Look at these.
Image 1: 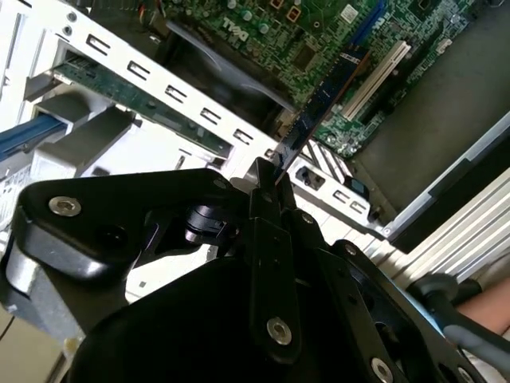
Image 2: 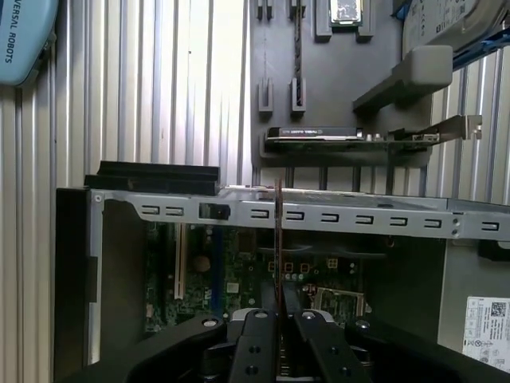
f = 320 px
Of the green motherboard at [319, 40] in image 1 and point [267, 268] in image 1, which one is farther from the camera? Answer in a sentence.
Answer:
The green motherboard at [319, 40] in image 1 is further away.
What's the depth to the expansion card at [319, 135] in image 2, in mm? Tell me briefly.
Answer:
Roughly 285 mm from the viewpoint.
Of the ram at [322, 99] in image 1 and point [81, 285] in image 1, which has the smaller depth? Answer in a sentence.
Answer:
Point [81, 285] in image 1 is closer.
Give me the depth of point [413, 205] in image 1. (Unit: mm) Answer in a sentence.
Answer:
Its depth is about 216 mm.
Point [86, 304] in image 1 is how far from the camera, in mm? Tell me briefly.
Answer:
Looks like 64 mm.
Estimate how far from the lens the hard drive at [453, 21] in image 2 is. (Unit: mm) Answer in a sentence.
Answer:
It's roughly 261 mm from the lens.
